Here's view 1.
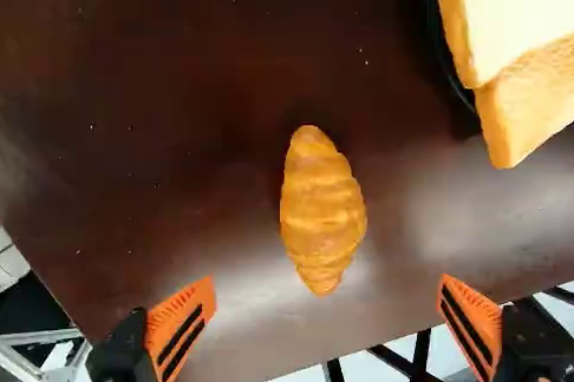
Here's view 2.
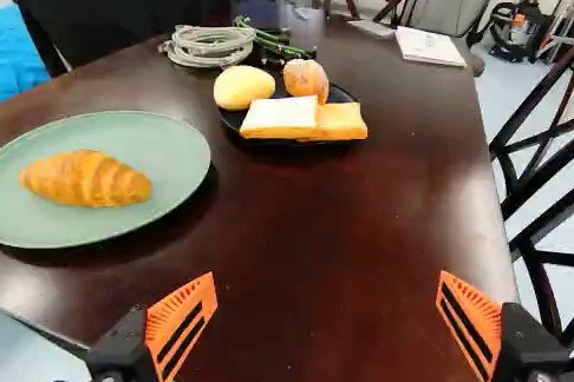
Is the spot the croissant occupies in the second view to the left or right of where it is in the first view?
left
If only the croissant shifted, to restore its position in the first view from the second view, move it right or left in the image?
right
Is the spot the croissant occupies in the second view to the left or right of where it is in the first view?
left
